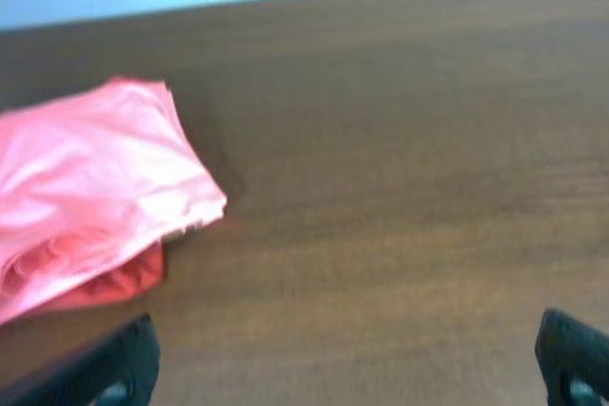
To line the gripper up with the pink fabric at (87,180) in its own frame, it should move 20.6 centimetres to the left and 5.3 centimetres down.
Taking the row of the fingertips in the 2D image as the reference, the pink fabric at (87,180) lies above it.
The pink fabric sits 30.5 centimetres from the camera.
